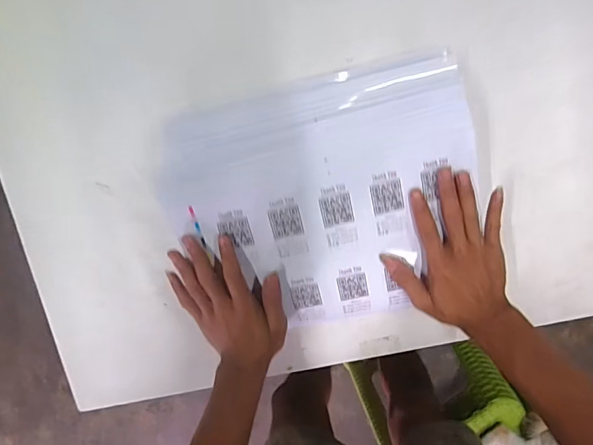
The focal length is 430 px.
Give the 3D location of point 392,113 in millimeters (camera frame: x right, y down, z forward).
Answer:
(95, -109, 426)

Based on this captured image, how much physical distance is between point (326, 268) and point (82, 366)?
35.6 centimetres

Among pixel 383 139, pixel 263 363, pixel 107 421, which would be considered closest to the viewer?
pixel 383 139

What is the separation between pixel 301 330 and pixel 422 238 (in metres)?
0.202

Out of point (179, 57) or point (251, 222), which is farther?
point (179, 57)

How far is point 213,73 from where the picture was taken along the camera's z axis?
1.688 ft

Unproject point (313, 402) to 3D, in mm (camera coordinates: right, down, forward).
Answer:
(32, 332, 792)

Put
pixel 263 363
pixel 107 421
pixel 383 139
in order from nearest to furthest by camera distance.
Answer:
1. pixel 383 139
2. pixel 263 363
3. pixel 107 421

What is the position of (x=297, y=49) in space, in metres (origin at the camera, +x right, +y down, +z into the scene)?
(0.001, -0.208, 0.515)

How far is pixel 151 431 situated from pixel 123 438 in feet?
0.333

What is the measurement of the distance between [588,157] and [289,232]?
37.9cm

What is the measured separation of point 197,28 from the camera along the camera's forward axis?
1.643 feet

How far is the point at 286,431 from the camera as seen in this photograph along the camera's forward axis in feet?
2.261

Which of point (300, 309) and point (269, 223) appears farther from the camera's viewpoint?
point (300, 309)

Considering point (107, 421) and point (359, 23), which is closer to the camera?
point (359, 23)

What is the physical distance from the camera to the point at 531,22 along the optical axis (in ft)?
1.612

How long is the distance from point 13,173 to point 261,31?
0.344 meters

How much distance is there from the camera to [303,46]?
1.689 ft

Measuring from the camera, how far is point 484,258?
1.475 feet

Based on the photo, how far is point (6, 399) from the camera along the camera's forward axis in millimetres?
1318

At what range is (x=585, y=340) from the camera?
4.109 feet

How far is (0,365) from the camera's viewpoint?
1284mm

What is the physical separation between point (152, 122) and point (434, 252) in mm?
359
